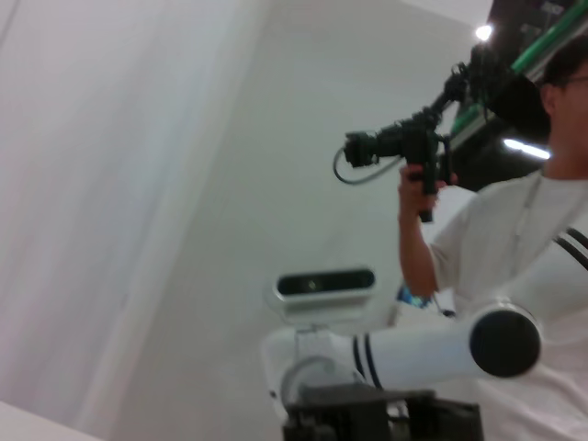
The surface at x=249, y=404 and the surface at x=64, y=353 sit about 692 millimetres from each other.
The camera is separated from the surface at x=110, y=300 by 1184 millimetres.
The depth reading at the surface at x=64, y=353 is 1045 millimetres.
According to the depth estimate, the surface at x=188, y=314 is 1611 millimetres from the camera.
